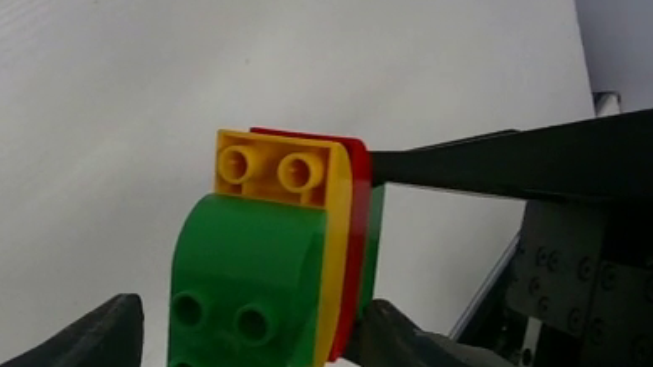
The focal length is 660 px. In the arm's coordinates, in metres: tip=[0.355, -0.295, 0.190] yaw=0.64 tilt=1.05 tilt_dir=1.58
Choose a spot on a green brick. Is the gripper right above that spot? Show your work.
Green brick: pixel (247, 268)
Going straight down, the gripper lands at: (247, 310)
Offset right in the image ≈ 0.000 m
Offset up in the image ≈ 0.010 m
Image right, in the arm's axes = (cos(yaw), sin(yaw)) = (cos(0.64), sin(0.64)) = (0.802, 0.597)
Image up, in the arm's axes = (-sin(yaw), cos(yaw)) = (-0.597, 0.802)
Move = offset right × image right + offset up × image up = 0.000 × (0.802, 0.597) + 0.010 × (-0.597, 0.802) = (-0.006, 0.008) m
Goal = tip + move = (0.355, -0.295) + (-0.006, 0.008) = (0.349, -0.287) m
Length of the move = √((-0.006)² + 0.008²) = 0.010 m
Lined up (within 0.02 m)? 0.010 < 0.02, so yes
